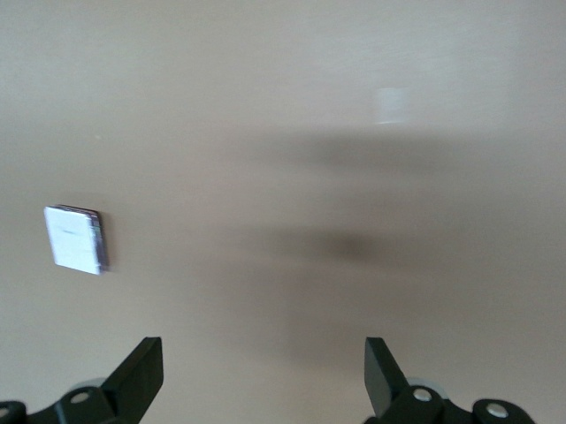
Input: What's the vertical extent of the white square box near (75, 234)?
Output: About 0.6 inches
